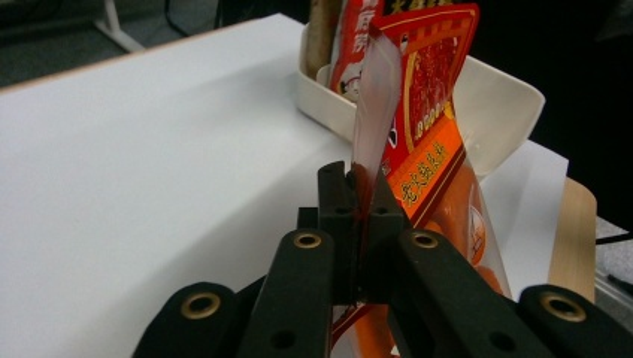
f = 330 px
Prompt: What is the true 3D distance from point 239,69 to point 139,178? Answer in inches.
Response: 8.3 inches

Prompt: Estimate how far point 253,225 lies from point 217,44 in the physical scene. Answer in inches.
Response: 12.2 inches

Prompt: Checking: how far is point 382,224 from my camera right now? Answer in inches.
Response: 3.2 inches

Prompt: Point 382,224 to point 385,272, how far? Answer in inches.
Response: 0.5 inches

